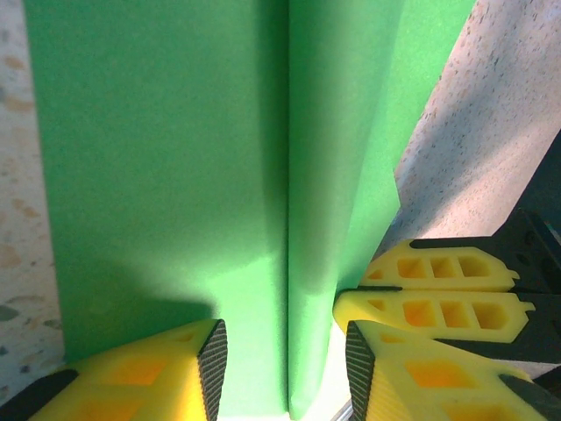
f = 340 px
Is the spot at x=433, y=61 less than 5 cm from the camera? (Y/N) N
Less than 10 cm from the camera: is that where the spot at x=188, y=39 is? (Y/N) Y
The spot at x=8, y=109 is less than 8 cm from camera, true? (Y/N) Y
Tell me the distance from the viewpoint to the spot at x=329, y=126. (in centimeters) 6.8 cm
